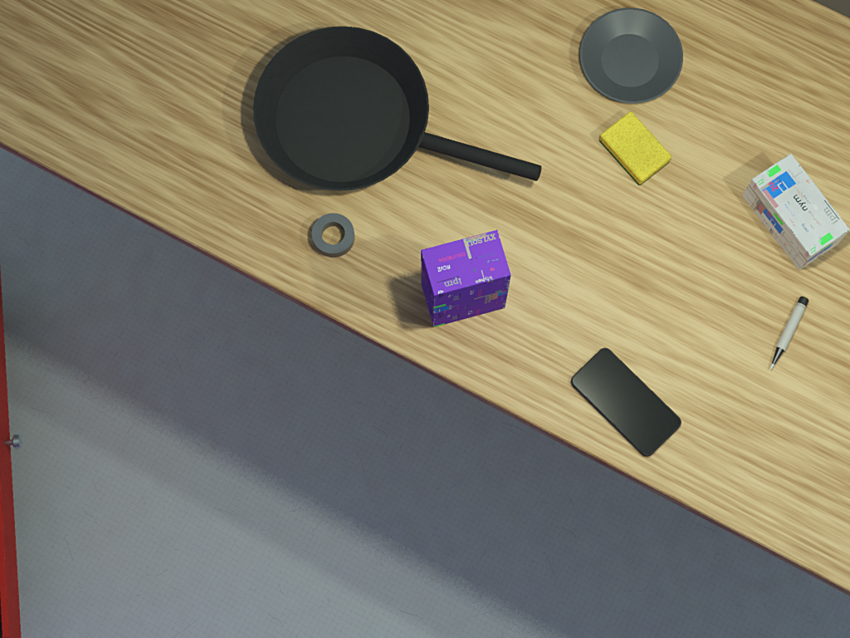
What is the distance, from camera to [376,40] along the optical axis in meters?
2.187

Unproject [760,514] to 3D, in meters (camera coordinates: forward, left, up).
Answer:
(2.060, -0.437, -0.255)

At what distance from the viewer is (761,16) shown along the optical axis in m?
2.235

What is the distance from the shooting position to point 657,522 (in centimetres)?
293.6

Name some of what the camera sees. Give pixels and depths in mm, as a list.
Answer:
- plate (632, 55): 2216 mm
- sponge (635, 148): 2161 mm

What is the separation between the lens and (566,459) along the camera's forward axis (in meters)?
2.966

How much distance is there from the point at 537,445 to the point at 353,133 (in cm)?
97.8

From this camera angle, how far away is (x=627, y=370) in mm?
2100

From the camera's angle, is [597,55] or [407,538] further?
[407,538]

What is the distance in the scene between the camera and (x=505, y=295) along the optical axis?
81.21 inches

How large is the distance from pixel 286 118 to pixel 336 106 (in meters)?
0.071

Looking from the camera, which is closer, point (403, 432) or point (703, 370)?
point (703, 370)

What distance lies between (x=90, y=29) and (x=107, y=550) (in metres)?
1.092

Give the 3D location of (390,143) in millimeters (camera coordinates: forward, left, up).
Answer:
(2185, 48, 242)

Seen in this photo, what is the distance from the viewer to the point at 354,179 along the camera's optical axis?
217.2cm

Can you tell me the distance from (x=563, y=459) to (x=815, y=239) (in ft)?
3.256

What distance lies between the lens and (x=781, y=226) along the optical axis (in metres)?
2.106

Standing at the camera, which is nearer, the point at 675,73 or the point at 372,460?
the point at 675,73
